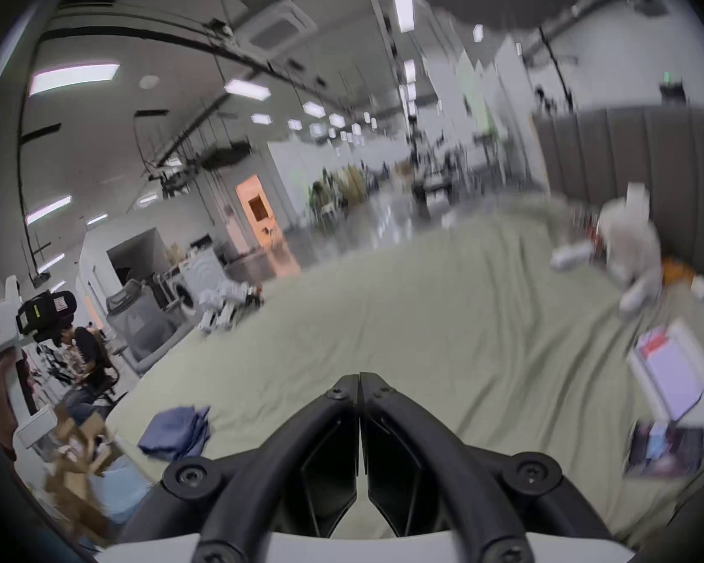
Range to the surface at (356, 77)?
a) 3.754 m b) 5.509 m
b) 5.509 m
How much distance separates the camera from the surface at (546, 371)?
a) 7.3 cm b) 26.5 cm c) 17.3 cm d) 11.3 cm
b) 26.5 cm
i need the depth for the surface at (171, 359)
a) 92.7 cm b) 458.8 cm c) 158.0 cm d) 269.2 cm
a) 92.7 cm
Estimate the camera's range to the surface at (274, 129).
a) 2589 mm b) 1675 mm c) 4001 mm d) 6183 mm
d) 6183 mm
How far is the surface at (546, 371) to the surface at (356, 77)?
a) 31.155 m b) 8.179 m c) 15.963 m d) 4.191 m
b) 8.179 m
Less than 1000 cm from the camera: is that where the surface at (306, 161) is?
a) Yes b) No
a) Yes
